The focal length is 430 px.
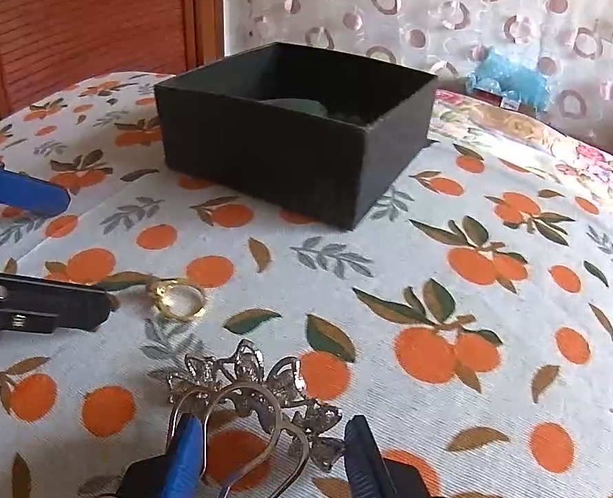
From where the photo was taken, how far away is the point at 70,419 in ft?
0.408

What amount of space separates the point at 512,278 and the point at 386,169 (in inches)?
3.36

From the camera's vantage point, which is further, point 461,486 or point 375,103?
point 375,103

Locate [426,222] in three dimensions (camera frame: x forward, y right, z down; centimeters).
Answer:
(22.4, 6.4, -1.5)

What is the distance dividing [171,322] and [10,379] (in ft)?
0.239

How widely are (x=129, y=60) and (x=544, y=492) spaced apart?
4.204 feet

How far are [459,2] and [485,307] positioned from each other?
1.995 m

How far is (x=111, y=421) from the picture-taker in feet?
0.414

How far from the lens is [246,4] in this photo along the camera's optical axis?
2051 mm

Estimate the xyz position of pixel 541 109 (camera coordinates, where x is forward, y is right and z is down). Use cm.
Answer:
(165.0, 106.3, -67.2)

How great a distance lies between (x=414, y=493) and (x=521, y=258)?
0.169 metres

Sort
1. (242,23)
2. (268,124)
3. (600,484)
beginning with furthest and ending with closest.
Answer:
1. (242,23)
2. (268,124)
3. (600,484)

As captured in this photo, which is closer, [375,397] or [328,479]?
[328,479]

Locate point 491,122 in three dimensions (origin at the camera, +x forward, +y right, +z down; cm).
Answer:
(116.3, 55.6, -40.0)

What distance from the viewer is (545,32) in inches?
60.71

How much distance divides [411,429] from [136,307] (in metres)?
0.119

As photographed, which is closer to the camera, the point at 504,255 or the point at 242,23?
the point at 504,255

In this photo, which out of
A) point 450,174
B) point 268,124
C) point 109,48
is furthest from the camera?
point 109,48

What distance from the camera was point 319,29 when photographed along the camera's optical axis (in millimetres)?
1998

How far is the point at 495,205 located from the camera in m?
0.246

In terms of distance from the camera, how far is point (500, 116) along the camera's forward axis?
3.912 feet

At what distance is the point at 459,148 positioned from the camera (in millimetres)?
300

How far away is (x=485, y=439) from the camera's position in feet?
0.426
